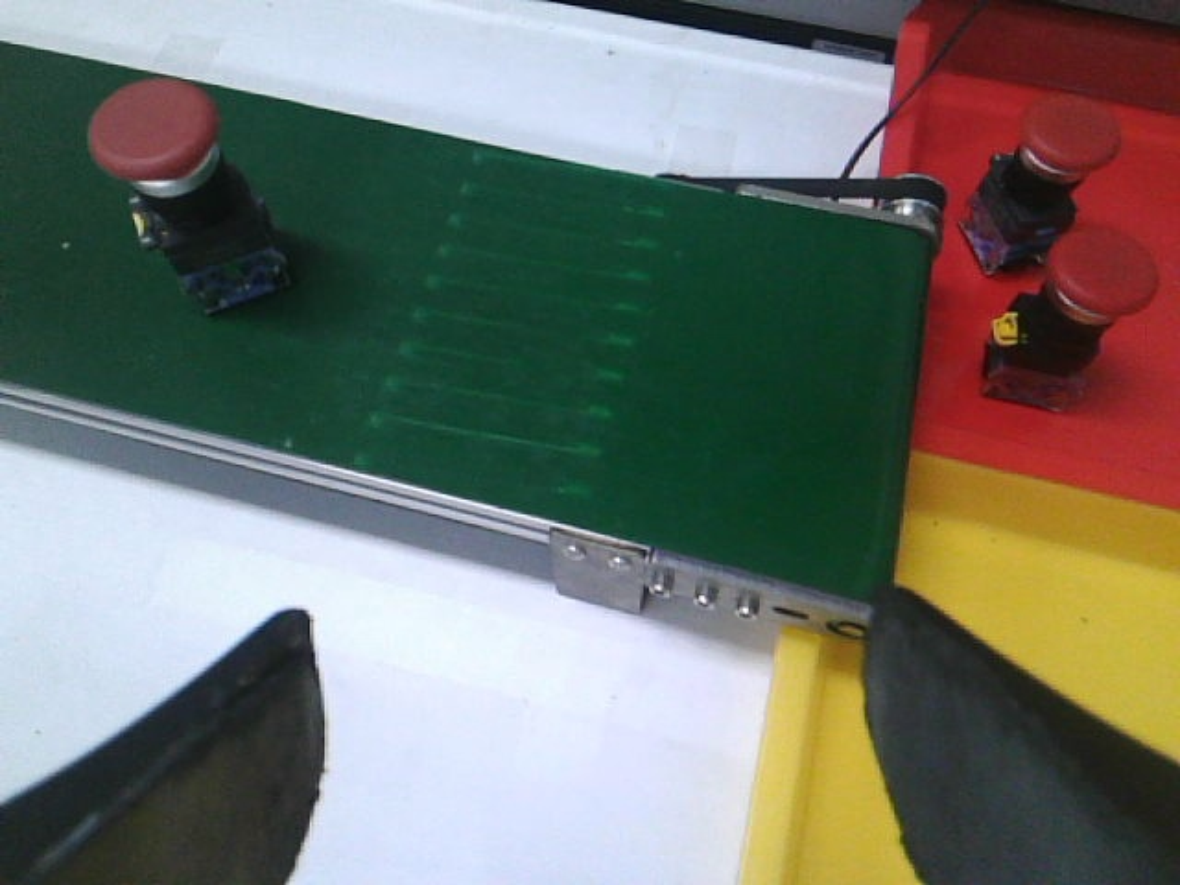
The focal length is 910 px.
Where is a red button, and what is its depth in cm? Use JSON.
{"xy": [153, 129], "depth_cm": 28.2}
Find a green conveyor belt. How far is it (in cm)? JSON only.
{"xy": [666, 364], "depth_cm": 32.4}
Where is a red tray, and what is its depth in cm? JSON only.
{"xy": [1026, 50], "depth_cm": 45.8}
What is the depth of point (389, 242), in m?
0.35
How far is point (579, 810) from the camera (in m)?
0.33
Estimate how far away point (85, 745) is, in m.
0.34
